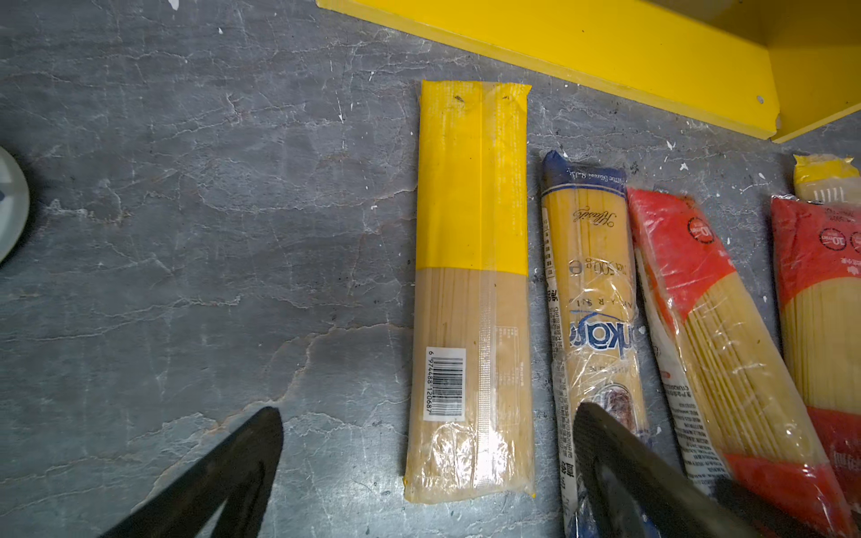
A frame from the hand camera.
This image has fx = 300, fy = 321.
Q1. Tell me whether the jaws would still fall short of the barcode at pixel (446, 359) once pushed 3 centimeters along their axis.
(A) Yes (B) No
A1. (A) Yes

Q2. For the next grasp on the barcode at pixel (446, 359), shift left or shift right?
(A) left (B) right
A2. (B) right

